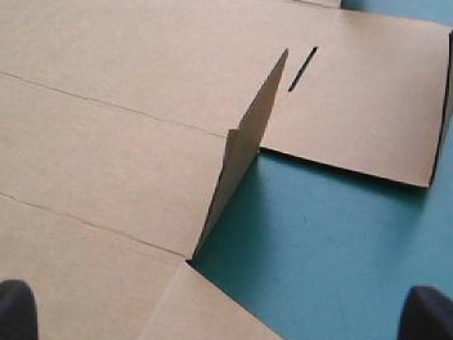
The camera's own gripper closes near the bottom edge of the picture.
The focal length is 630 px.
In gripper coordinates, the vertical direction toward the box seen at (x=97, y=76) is down.
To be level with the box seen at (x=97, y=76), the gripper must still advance 34 centimeters.
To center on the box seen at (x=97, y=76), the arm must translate left.
